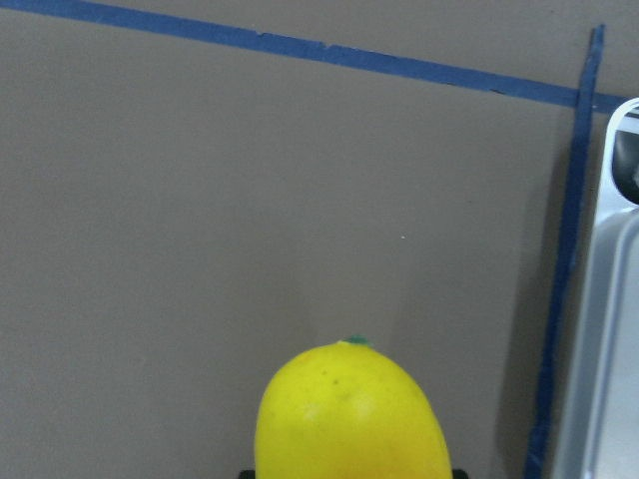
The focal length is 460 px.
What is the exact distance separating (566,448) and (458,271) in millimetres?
88

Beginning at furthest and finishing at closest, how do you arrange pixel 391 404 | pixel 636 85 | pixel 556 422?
pixel 636 85
pixel 556 422
pixel 391 404

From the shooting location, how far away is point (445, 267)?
22.6 cm

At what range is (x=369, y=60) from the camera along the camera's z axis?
0.23 metres

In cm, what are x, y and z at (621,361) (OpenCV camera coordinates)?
(12.5, 4.9, 19.1)

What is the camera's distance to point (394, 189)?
0.743 feet

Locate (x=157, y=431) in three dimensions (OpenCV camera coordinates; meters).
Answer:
(-0.076, 0.088, 0.217)

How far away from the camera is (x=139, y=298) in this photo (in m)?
0.22

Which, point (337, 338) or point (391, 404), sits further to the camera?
point (337, 338)

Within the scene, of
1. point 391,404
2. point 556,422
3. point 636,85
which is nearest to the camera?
point 391,404

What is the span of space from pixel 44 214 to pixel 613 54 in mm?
293

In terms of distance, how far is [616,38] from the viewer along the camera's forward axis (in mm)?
236

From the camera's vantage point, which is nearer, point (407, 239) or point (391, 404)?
point (391, 404)

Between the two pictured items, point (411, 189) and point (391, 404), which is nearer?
point (391, 404)

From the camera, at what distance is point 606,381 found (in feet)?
0.63

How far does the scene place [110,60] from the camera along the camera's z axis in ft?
0.73

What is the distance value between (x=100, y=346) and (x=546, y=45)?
0.866ft

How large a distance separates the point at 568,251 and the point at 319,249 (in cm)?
12.3

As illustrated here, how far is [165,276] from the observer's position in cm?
22.0

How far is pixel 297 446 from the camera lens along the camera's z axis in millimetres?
155

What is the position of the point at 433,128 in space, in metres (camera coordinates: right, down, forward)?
(0.056, -0.056, 0.229)

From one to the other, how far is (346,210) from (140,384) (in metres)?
0.13

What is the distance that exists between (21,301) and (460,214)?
21.3cm
